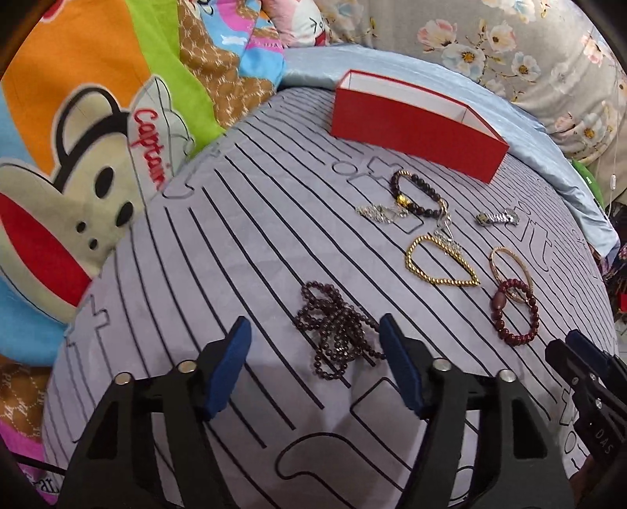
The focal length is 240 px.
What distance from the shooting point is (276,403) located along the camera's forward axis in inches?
4.16

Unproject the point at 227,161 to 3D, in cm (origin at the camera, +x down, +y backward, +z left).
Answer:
(-9.3, -21.8, 8.6)

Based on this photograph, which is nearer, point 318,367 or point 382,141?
point 318,367

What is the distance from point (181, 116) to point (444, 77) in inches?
41.60

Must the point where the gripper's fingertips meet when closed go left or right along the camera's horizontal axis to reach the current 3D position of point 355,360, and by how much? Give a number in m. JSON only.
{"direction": "right", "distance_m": 0.024}

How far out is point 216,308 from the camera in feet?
0.436

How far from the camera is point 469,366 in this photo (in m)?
0.121

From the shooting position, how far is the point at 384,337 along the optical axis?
109 mm

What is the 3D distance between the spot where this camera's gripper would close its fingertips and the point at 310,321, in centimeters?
0.6

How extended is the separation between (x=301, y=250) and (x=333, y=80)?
1.292 ft

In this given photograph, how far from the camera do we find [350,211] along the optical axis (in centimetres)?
19.1

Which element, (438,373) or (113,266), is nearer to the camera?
(438,373)

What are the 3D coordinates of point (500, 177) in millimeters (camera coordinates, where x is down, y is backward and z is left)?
(-121, -280, -292)

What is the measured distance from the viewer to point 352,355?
125 mm

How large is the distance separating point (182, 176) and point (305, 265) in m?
0.156

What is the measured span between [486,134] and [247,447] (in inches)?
14.05

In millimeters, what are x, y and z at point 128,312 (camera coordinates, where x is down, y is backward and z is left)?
(38, -120, 121)

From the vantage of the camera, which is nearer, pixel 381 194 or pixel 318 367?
pixel 318 367

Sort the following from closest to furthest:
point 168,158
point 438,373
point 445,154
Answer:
1. point 438,373
2. point 168,158
3. point 445,154

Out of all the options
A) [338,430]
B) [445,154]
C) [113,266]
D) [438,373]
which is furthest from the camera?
[445,154]

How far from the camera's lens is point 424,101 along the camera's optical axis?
338 millimetres

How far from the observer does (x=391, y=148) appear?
0.866 ft

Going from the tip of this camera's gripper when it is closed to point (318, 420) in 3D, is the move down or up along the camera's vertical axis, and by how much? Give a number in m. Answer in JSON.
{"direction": "down", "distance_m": 0.050}

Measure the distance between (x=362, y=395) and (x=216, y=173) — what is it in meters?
0.214

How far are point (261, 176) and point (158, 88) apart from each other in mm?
143

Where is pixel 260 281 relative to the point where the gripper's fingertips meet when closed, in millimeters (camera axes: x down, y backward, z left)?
(-18, -17, 33)

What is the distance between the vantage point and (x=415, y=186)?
0.224 m
